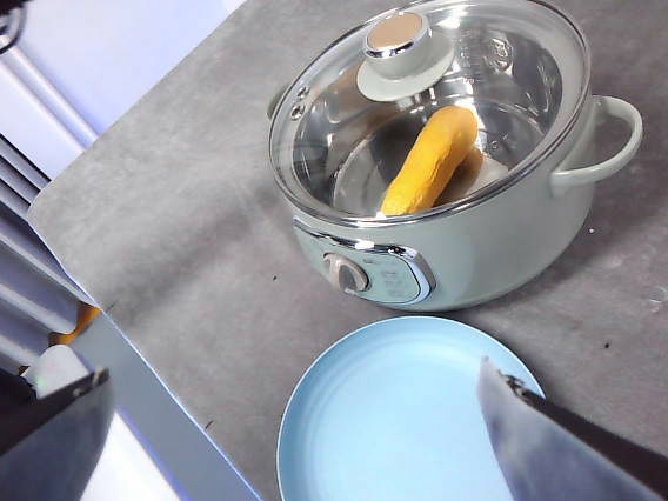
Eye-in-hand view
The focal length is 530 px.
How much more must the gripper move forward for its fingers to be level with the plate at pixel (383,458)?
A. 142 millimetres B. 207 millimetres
B.
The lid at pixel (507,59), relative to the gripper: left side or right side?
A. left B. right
B.
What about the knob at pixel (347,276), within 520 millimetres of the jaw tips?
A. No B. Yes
B.
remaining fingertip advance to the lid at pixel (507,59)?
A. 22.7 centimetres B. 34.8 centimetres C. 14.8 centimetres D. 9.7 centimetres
B.
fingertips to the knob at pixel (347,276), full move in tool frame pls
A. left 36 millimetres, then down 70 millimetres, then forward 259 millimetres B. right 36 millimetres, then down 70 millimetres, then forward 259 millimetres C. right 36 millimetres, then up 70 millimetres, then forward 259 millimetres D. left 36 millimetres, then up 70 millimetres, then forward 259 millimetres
B.
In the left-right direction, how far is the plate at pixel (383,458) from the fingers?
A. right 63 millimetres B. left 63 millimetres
A.
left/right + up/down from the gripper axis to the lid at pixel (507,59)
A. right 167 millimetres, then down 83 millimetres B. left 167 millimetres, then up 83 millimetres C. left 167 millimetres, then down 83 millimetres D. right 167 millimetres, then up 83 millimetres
D.
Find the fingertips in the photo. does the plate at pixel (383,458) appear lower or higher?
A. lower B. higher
A.
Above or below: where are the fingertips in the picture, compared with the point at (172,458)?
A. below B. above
B.
